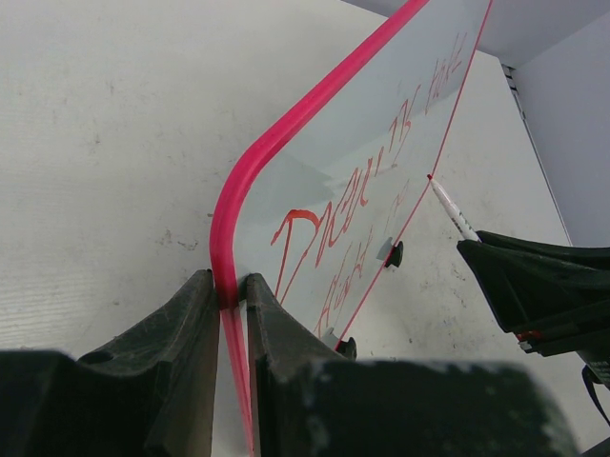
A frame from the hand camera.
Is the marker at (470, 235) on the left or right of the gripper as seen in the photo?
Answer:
That's right.
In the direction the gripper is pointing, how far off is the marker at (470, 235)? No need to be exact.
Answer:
Roughly 14 cm ahead of the tips.
